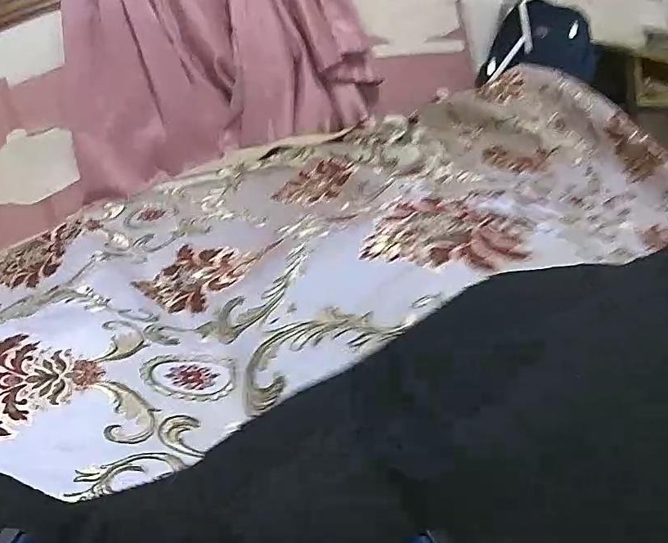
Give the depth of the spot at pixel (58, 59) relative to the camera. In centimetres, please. 92.9 centimetres.
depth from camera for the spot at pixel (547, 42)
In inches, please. 44.2 inches.
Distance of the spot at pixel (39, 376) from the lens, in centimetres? 35.2 centimetres.
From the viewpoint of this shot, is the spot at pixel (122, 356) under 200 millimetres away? Nope.
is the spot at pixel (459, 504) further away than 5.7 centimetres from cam Yep.
